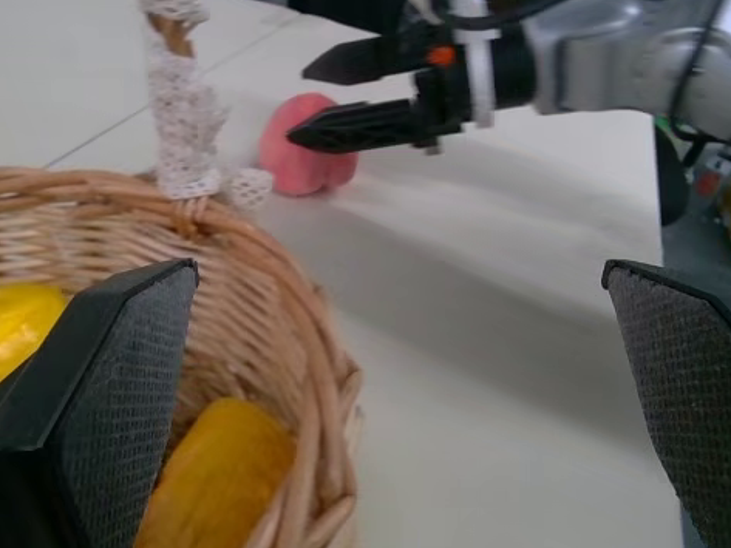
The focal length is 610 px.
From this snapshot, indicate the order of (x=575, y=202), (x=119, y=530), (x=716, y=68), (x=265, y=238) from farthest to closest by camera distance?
(x=575, y=202) → (x=716, y=68) → (x=265, y=238) → (x=119, y=530)

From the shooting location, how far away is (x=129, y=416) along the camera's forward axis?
0.075m

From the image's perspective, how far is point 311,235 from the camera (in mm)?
357

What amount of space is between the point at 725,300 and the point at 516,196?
359mm

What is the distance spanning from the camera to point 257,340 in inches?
8.41

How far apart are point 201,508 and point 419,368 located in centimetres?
14.2

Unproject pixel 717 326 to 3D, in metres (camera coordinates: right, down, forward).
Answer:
(0.043, 0.006, 0.075)

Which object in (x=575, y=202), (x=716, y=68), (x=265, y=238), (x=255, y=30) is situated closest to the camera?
(x=265, y=238)

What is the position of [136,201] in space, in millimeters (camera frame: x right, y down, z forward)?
(-80, -25, 209)

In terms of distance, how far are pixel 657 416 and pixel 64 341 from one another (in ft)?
0.267

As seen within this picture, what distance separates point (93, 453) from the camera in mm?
66

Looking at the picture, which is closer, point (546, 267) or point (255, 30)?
point (546, 267)

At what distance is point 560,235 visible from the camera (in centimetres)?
39.6

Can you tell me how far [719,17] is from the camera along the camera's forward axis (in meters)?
0.278

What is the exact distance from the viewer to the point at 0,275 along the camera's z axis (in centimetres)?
22.6

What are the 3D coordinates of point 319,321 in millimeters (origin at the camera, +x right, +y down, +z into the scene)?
(-12, 12, 161)

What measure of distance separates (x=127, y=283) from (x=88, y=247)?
0.525ft

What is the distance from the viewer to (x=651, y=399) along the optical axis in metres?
0.094

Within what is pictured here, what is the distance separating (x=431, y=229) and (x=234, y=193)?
0.624 ft

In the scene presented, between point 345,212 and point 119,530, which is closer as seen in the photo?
point 119,530

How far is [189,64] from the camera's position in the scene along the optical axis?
18.2cm

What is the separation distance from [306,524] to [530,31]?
267mm
